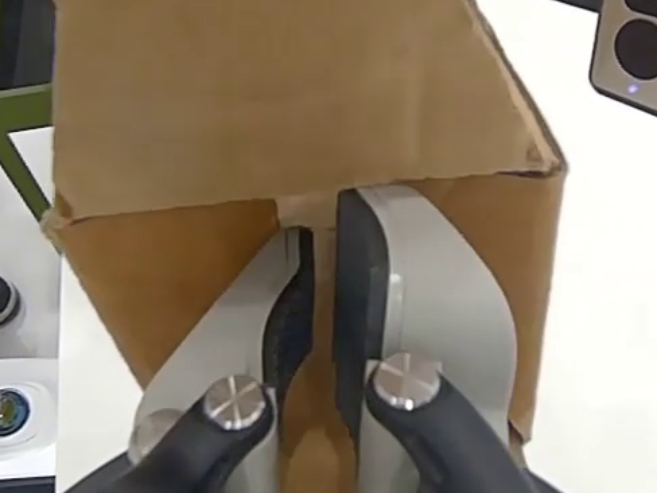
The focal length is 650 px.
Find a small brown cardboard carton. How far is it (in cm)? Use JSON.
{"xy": [268, 37], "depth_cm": 9.6}
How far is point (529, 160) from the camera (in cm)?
10.5
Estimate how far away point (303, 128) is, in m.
0.101
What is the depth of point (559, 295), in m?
0.407
